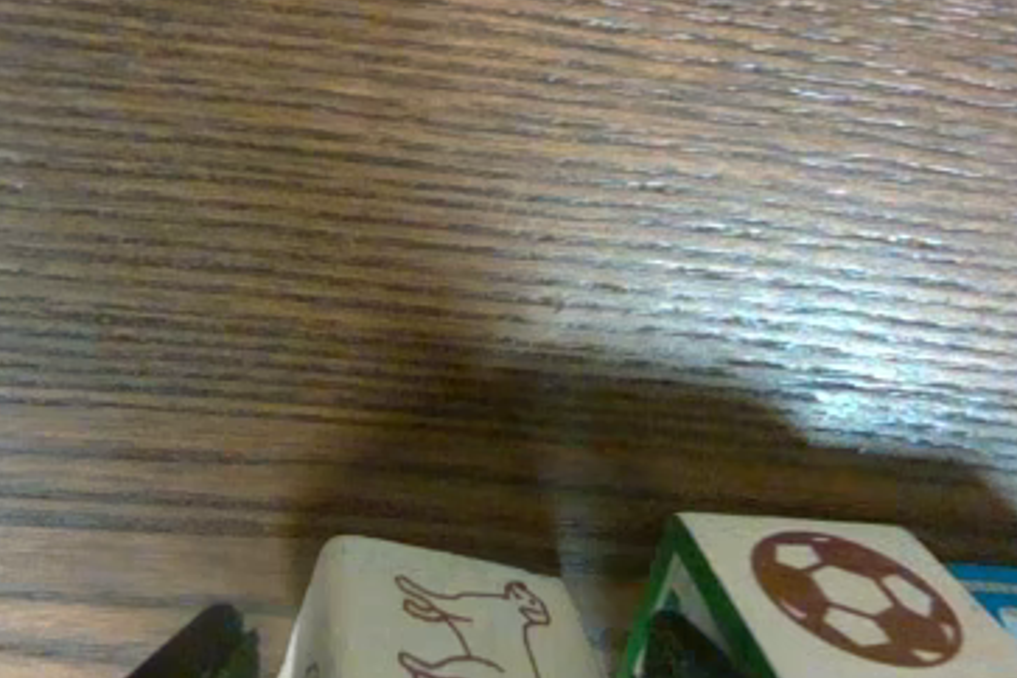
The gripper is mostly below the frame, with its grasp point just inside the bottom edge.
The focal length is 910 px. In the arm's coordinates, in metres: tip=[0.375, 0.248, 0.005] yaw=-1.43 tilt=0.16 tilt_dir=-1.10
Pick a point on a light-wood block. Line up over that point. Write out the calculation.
Light-wood block: pixel (455, 654)
Spot straight below the gripper: (438, 656)
Error right in the image ≈ 0.001 m
Error up in the image ≈ 0.006 m
Image right, in the arm's axes = (cos(yaw), sin(yaw)) = (cos(-1.43), sin(-1.43)) = (0.140, -0.990)
Image up, in the arm's axes = (-sin(yaw), cos(yaw)) = (0.990, 0.140)
Move = error right × image right + error up × image up = 0.001 × (0.140, -0.990) + 0.006 × (0.990, 0.140) = (0.006, 0.000) m
Goal = tip + move = (0.375, 0.248) + (0.006, 0.000) = (0.381, 0.248) m
Distance to move = √(0.006² + 0.000²) = 0.006 m
Already lined up (within 0.02 m)? 0.006 < 0.02, so yes
